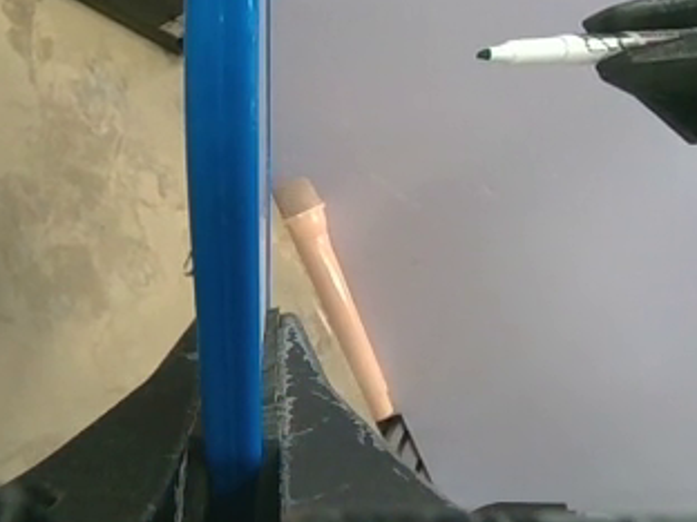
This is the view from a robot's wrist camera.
Would you say the point at x=622, y=277 or the point at x=655, y=88 is farther from the camera?
the point at x=622, y=277
Would you say the point at x=157, y=97 or the point at x=655, y=235 is farther from the camera?
the point at x=655, y=235
Along the viewing direction, how far away is the point at x=543, y=208? Answer in centimeters.
77 centimeters
Estimate how far from the lens the point at x=488, y=90 is. Answer in centimeters.
76 centimeters
What's the distance from my viewpoint to the point at x=655, y=360? Answer in centimeters.
77 centimeters
